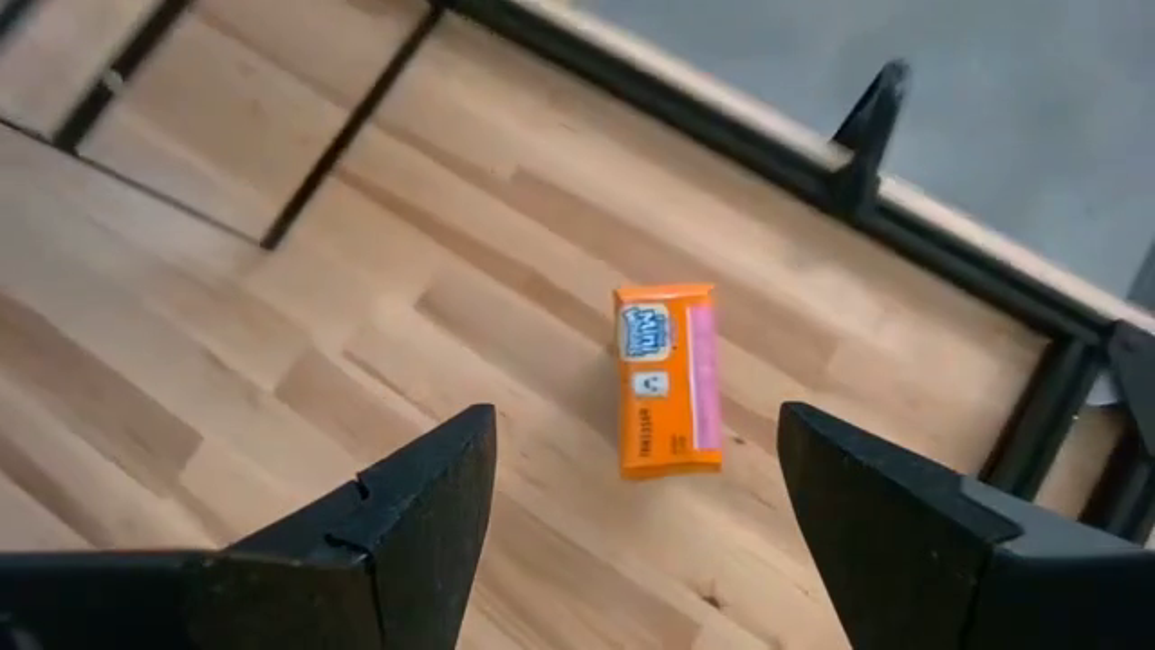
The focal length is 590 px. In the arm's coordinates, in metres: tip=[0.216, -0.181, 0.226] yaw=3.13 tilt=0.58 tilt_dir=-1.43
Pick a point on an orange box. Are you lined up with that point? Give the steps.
Orange box: at (668, 363)
Spot straight below the gripper: (647, 439)
Offset right in the picture ≈ 0.009 m
Offset up in the picture ≈ 0.028 m
Picture right, in the arm's axes = (cos(yaw), sin(yaw)) = (cos(3.13), sin(3.13)) = (-1.000, 0.012)
Picture up, in the arm's axes = (-sin(yaw), cos(yaw)) = (-0.012, -1.000)
Move = offset right * picture right + offset up * picture up = 0.009 * (-1.000, 0.012) + 0.028 * (-0.012, -1.000) = (-0.009, -0.028) m
Target = tip + move = (0.216, -0.181) + (-0.009, -0.028) = (0.207, -0.209) m
Length of the move = sqrt((-0.009)^2 + (-0.028)^2) = 0.029 m
Lined up (within 0.02 m)? 0.029 >= 0.02, so no
